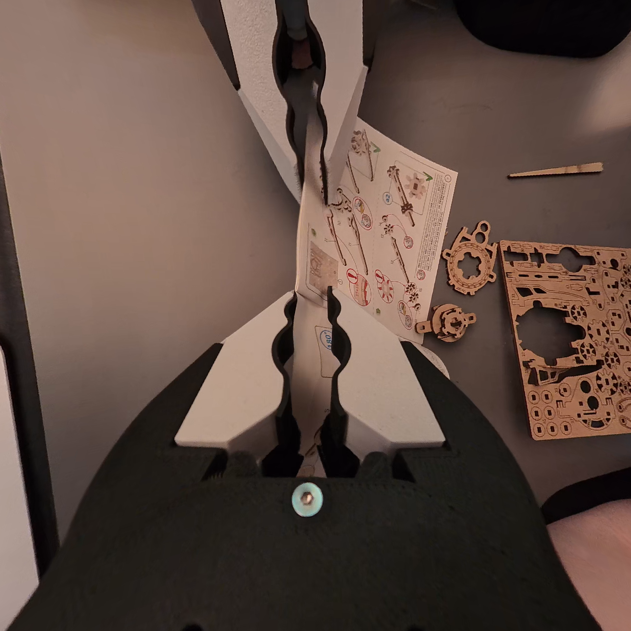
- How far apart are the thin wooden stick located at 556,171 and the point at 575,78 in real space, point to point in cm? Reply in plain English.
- The segment joining the thin wooden stick located at 556,171 and the point at 575,78 has a length of 9.8 cm.
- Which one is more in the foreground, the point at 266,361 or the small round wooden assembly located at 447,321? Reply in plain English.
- Of the two, the point at 266,361 and the small round wooden assembly located at 447,321, the one nearest the camera is the point at 266,361.
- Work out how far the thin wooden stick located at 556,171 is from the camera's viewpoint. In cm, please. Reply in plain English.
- Looking through the camera, the thin wooden stick located at 556,171 is about 24.5 cm away.
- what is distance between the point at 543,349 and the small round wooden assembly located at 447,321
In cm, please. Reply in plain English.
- Taking depth into account, the point at 543,349 and the small round wooden assembly located at 447,321 are 11.6 cm apart.
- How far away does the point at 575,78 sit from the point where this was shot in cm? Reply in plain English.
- The point at 575,78 is at a depth of 25.5 cm.
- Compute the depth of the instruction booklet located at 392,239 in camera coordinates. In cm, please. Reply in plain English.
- Measured from the camera, the instruction booklet located at 392,239 is 21.9 cm away.
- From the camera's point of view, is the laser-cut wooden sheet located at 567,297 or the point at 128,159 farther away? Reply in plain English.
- Comparing the laser-cut wooden sheet located at 567,297 and the point at 128,159, the more distant object is the laser-cut wooden sheet located at 567,297.
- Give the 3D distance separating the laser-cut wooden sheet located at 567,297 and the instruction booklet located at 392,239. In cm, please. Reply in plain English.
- The direct distance between the laser-cut wooden sheet located at 567,297 and the instruction booklet located at 392,239 works out to 16.7 cm.
